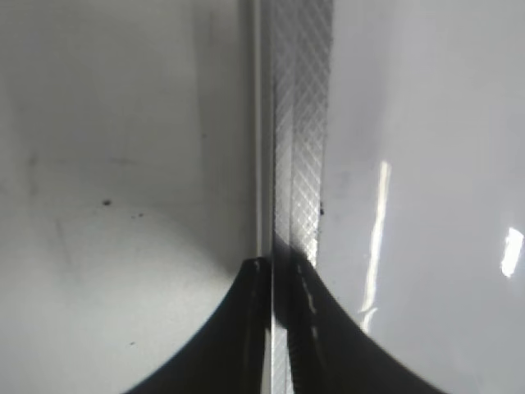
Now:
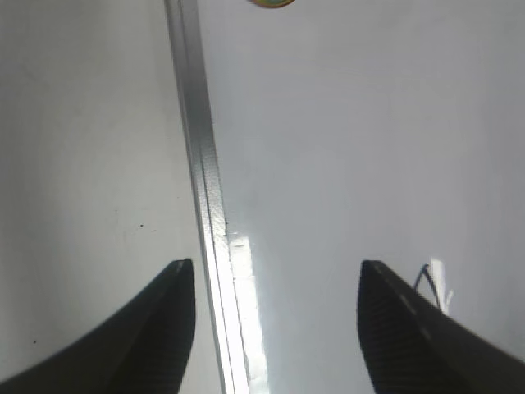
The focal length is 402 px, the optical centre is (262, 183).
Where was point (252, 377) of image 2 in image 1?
out of view
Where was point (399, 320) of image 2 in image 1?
on the gripper
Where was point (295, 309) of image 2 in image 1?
[407, 347]
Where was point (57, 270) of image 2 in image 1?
out of view
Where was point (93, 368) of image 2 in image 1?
on the gripper
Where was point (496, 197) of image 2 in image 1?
out of view
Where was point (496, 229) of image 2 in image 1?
out of view
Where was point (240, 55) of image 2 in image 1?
out of view
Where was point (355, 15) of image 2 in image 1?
out of view
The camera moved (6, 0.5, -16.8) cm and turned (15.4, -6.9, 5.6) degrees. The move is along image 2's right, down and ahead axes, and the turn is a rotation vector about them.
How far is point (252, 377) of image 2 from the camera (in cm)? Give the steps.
Match in image 1: out of view, so can't triangulate
Depth ~ 29.7 cm
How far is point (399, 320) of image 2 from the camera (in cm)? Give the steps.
Match in image 1: it moves with the camera, so can't triangulate
Depth ~ 8.8 cm
